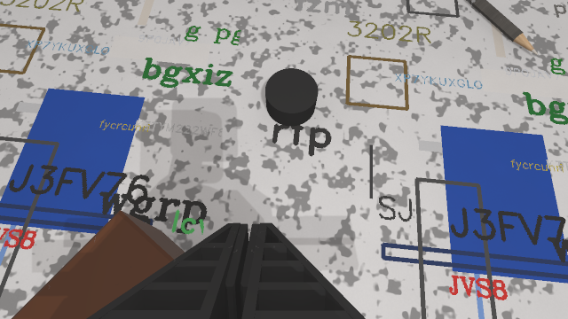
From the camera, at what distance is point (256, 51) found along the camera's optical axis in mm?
210

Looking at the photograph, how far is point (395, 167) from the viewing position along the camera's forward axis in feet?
0.598

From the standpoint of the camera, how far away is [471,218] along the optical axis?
0.172m

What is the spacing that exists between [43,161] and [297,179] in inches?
5.49

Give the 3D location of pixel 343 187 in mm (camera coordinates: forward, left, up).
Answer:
(178, -32, -15)

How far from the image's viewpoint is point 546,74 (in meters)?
0.206

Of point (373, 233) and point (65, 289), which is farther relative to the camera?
point (373, 233)

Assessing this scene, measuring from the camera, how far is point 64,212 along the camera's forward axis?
0.171 meters

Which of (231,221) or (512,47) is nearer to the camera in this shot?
(231,221)

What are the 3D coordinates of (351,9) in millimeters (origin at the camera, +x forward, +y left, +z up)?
(224, -46, 102)

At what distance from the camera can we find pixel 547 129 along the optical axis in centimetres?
19.2

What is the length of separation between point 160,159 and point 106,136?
3.5cm

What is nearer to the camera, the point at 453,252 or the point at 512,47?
the point at 453,252

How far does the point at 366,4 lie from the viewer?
0.740ft

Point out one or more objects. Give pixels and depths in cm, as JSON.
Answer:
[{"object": "cube", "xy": [103, 270], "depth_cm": 11.5}, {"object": "cap", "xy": [291, 97], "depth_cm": 18.0}]

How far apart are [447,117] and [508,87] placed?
4.6 centimetres

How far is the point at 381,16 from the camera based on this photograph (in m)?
0.222

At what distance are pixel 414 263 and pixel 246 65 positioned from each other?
0.148 metres
